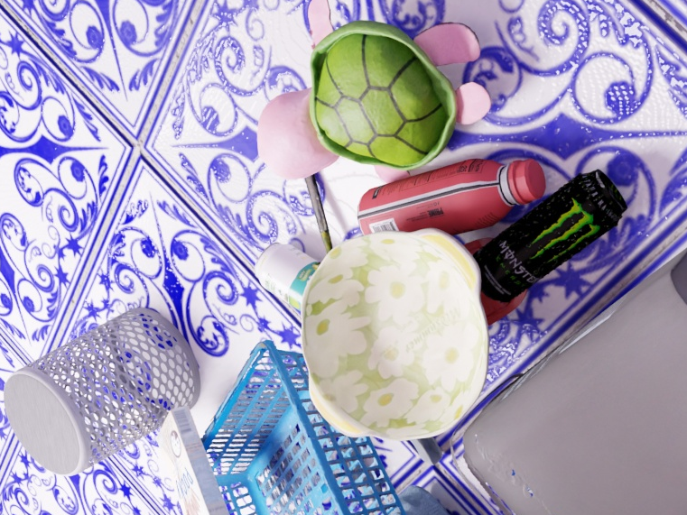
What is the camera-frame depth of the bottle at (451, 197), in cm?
74.2
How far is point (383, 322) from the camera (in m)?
0.720
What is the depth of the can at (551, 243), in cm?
70.0
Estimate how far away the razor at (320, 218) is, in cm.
85.2
